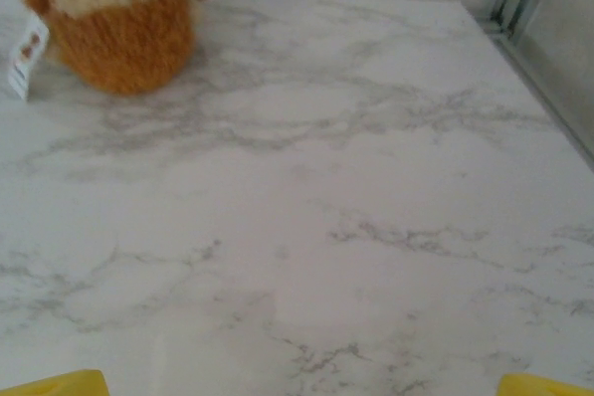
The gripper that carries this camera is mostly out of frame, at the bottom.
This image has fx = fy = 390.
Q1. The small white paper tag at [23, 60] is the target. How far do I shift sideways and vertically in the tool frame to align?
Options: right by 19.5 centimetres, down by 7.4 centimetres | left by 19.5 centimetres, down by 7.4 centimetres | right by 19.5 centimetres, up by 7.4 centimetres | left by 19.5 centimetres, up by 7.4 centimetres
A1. left by 19.5 centimetres, up by 7.4 centimetres

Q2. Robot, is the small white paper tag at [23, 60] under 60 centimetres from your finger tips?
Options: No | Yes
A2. Yes

